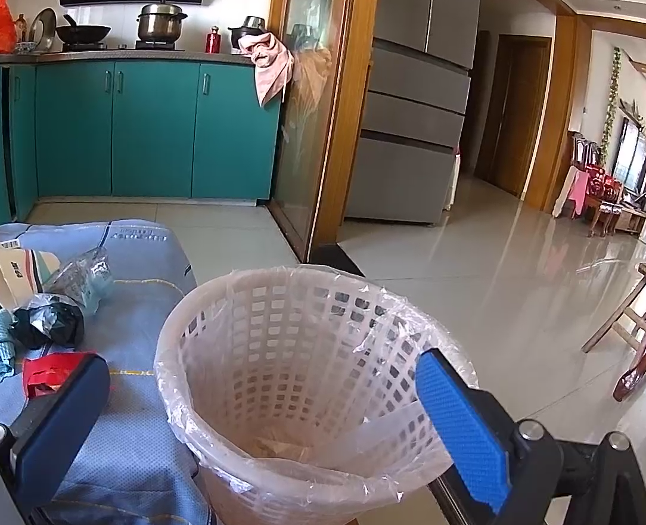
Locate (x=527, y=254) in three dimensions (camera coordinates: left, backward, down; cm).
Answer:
(-141.4, -224.1, -4.0)

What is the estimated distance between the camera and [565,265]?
88.04 inches

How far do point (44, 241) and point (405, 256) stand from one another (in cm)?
157.3

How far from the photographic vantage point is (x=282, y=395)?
44.8 cm

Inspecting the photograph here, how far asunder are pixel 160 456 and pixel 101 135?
1713 mm

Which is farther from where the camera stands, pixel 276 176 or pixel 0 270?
pixel 276 176

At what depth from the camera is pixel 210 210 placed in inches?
69.91

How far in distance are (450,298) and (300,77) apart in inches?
46.53

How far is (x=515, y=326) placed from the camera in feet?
4.627

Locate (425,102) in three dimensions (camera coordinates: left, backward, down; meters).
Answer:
(-0.576, -1.794, -0.845)

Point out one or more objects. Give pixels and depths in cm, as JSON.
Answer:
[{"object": "floor tiles", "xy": [537, 280], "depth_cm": 187.7}]

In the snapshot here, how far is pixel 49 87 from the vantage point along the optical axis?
121.7 cm

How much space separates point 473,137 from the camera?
457.6 centimetres

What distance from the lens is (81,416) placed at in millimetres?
80

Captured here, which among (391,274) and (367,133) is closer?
(391,274)

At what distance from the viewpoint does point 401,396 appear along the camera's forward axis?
1.272 ft

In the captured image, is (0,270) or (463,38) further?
(463,38)

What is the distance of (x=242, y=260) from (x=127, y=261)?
3.207 ft
